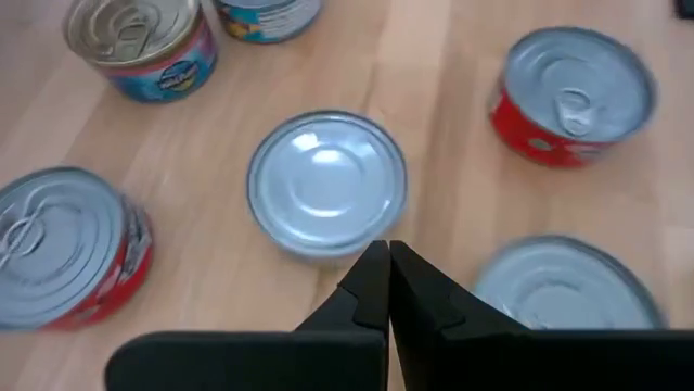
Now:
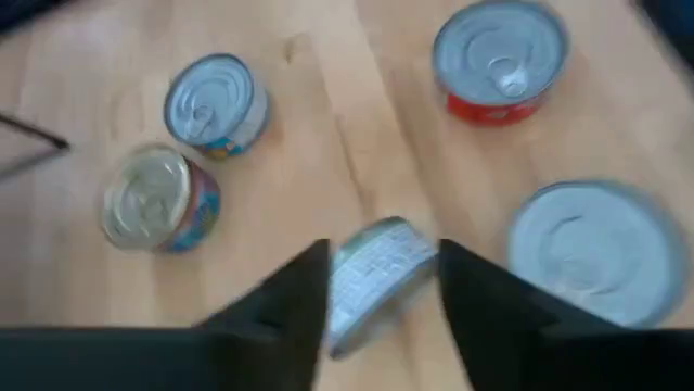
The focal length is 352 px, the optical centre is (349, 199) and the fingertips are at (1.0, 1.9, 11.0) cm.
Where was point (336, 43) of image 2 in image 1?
[417, 2]
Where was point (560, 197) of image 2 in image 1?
[561, 256]
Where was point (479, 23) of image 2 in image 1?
[570, 48]
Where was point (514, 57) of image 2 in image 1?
[590, 96]
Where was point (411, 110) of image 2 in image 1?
[454, 99]
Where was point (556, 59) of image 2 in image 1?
[635, 119]
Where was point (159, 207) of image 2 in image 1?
[141, 35]
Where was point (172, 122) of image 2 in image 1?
out of view
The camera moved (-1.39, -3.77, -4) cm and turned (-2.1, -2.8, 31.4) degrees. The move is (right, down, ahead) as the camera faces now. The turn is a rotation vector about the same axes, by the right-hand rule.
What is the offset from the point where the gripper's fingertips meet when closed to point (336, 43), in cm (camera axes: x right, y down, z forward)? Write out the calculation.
In image 1: (417, 2)
Lens distortion: small
Corrected for the turn = (417, 2) rotated by (2.1, 2.8, -31.4) degrees = (316, -27)
Disparity in y = -27 - 43 = -70 px
Pixels from centre = -27 - 199 = -226 px
Depth = (focal length · move down - pixels from centre · move ahead) / disparity = (352 · (-3.77) - (-226) · (-4)) / (-70) = (-1327.04 - 904) / (-70) = -2231.04 / (-70) = 31.9 cm
Right of the camera = (x - centre x) · depth / focal length = (336 - 349) · 31.9 / 352 = -1.2 cm
Down from the camera = (y - centre y) · depth / focal length = (43 - 199) · 31.9 / 352 = -14.1 cm
From the fingertips = (right, down, depth) - fingertips = (-1.2, -14.1, 31.9) - (1.0, 1.9, 11.0) = (-2.2, -16.0, 20.9) cm
Between the fingers? no
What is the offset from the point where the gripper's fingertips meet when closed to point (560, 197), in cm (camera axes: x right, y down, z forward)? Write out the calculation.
In image 1: (561, 256)
Lens distortion: small
Corrected for the turn = (561, 256) rotated by (2.1, 2.8, -31.4) degrees = (580, 118)
Disparity in y = 118 - 197 = -79 px
Pixels from centre = 118 - 199 = -81 px
Depth = (focal length · move down - pixels from centre · move ahead) / disparity = (352 · (-3.77) - (-81) · (-4)) / (-79) = (-1327.04 - 324) / (-79) = -1651.04 / (-79) = 20.9 cm
Right of the camera = (x - centre x) · depth / focal length = (560 - 349) · 20.9 / 352 = 12.5 cm
Down from the camera = (y - centre y) · depth / focal length = (197 - 199) · 20.9 / 352 = -0.1 cm
From the fingertips = (right, down, depth) - fingertips = (12.5, -0.1, 20.9) - (1.0, 1.9, 11.0) = (11.5, -2.0, 9.9) cm
Between the fingers? no
